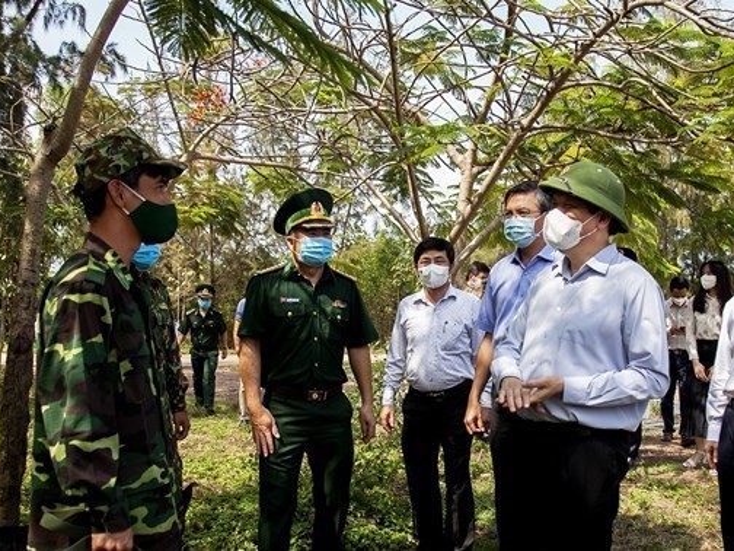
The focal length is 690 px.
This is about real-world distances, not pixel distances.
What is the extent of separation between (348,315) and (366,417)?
0.55 meters

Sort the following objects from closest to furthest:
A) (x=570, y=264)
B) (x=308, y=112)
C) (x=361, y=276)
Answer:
(x=570, y=264), (x=308, y=112), (x=361, y=276)

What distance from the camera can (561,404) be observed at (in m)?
2.38

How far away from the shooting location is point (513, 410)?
2359 millimetres

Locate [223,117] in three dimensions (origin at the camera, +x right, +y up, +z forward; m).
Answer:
(-1.06, 1.17, 5.16)

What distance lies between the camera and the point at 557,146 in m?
6.05

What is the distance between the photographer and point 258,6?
91.5 inches

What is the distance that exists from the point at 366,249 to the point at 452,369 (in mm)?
23010

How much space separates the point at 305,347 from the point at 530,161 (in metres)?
3.73

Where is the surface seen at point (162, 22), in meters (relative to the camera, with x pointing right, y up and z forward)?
(-0.77, 0.95, 2.64)

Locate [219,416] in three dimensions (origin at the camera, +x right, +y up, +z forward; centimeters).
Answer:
(-207, -197, 979)

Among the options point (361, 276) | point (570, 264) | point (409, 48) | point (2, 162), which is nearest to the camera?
point (570, 264)

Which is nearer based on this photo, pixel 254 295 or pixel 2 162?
pixel 254 295

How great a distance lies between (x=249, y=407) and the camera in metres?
3.22

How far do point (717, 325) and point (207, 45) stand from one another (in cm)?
548

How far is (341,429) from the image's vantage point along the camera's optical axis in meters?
3.35

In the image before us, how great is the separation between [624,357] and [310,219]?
5.51 ft

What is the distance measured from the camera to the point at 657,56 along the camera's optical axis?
5205 millimetres

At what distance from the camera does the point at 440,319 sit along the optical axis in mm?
4156

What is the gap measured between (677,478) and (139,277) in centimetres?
542

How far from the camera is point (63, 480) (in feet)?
5.85

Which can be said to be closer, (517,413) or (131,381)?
(131,381)

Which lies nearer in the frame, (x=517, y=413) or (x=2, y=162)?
(x=517, y=413)
